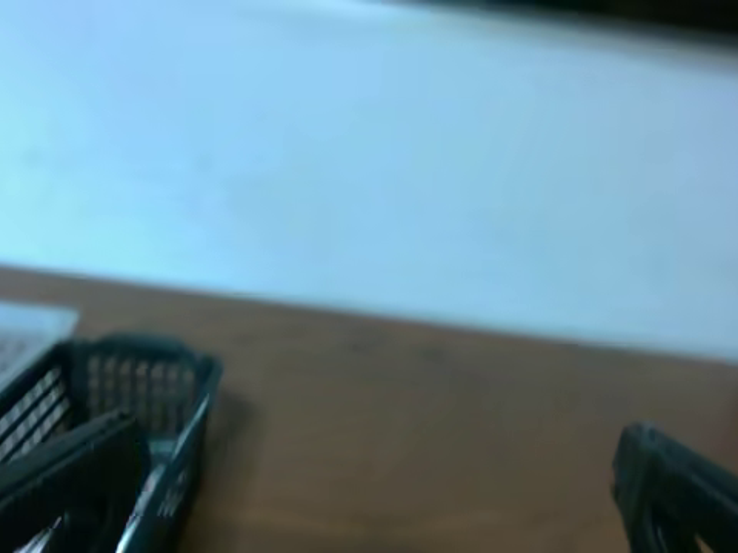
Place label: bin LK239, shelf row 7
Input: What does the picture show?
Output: A blurry view of a brown wooden-looking surface against a pale bluish-white wall, with a dark slatted basket at the left and dark gripper fingers in the lower corners.
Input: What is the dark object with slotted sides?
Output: A plastic basket
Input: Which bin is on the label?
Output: LK239
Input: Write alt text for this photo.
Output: A dark basket on a brown surface in front of a pale wall, seen between gripper fingers.
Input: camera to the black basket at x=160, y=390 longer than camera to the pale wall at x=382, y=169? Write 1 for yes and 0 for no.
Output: 0
